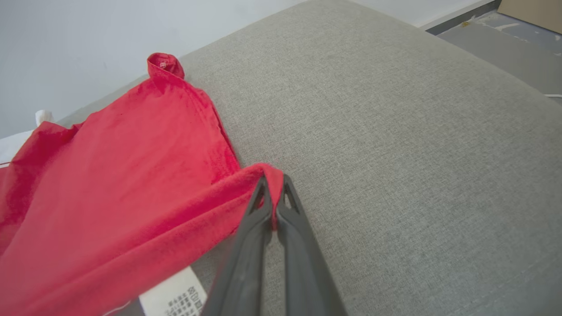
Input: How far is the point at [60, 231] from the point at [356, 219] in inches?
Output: It's about 10.2 inches.
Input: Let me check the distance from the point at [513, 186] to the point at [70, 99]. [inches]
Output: They're about 31.4 inches apart.
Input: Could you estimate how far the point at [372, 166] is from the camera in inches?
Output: Roughly 6.8 inches.
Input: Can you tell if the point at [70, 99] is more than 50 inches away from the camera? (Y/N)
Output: N
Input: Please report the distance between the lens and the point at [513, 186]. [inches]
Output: That's 5.7 inches.
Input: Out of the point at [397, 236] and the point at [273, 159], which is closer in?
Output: Closer: the point at [397, 236]
